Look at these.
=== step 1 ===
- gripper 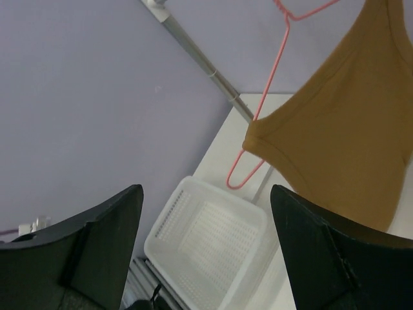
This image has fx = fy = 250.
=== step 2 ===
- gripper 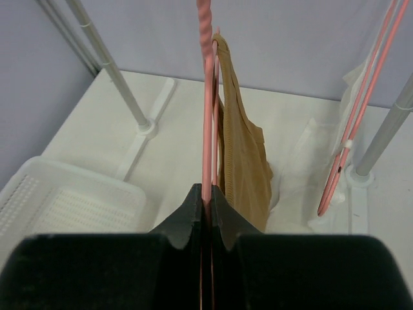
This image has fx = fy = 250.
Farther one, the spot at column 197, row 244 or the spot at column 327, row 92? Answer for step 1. The spot at column 197, row 244.
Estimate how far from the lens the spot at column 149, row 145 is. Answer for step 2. About 696 millimeters.
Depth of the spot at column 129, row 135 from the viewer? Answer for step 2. About 722 millimeters.
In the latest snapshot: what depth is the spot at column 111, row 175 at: About 667 millimeters.
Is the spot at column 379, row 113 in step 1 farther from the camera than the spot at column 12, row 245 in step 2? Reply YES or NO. NO.
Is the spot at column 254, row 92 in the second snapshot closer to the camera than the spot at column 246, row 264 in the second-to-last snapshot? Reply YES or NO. NO.
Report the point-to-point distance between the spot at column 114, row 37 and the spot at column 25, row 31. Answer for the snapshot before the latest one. About 210 millimeters.
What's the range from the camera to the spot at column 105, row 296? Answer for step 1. About 97 millimeters.
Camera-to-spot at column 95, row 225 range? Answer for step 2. About 602 millimeters.
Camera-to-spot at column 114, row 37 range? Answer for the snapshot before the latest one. About 718 millimeters.
